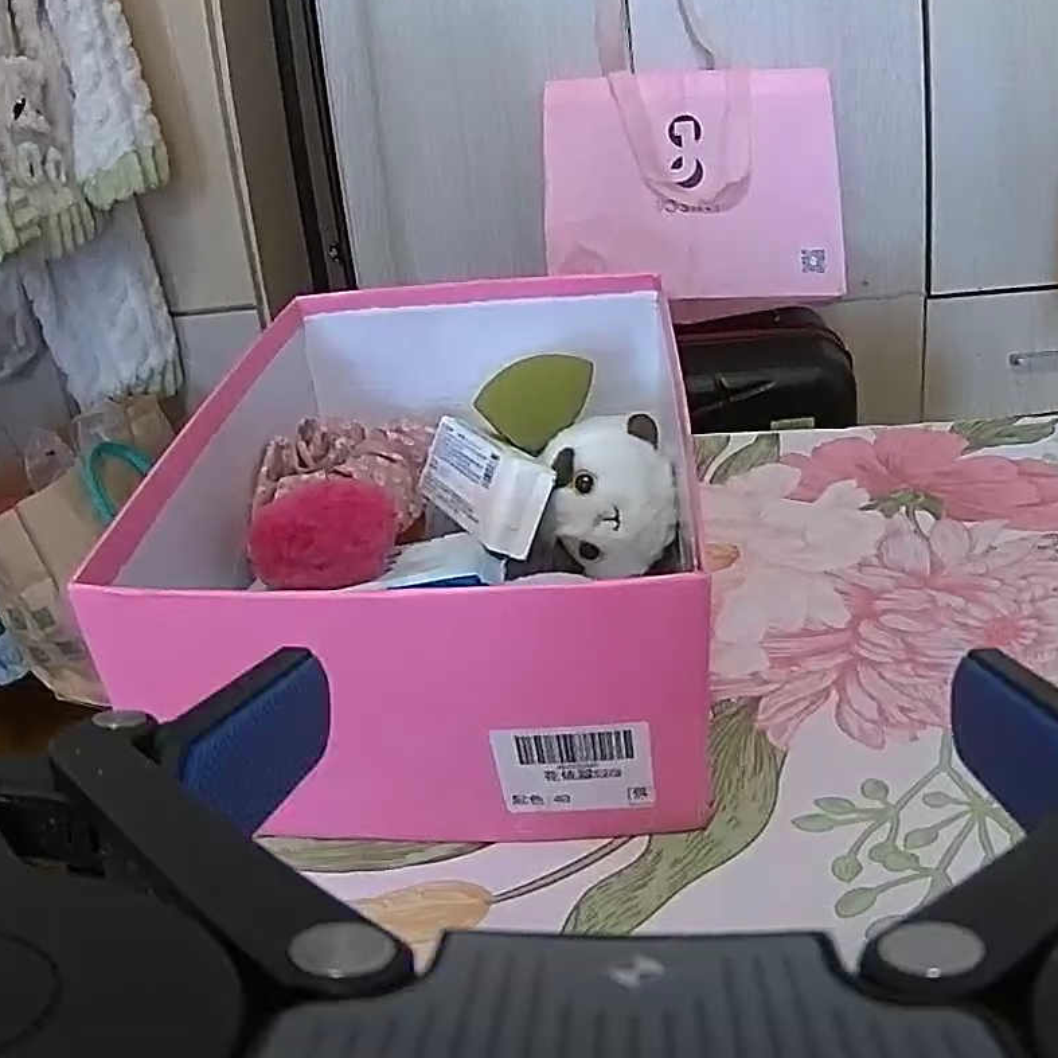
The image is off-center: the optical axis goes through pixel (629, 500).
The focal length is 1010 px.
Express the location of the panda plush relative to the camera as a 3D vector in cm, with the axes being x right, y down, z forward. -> (-0.5, 2.6, 42.9)
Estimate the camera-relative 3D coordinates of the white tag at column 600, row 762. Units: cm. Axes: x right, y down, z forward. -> (-0.9, 10.7, 30.5)
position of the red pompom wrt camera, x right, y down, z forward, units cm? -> (-12.3, 4.4, 39.0)
